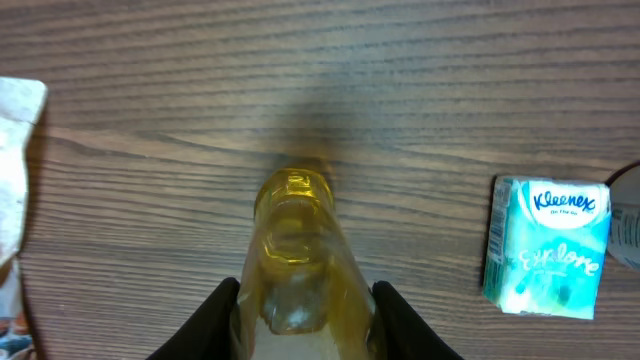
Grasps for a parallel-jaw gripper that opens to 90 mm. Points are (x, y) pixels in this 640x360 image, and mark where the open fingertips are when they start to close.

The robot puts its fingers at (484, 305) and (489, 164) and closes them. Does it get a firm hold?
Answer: Yes

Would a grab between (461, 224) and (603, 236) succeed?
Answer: No

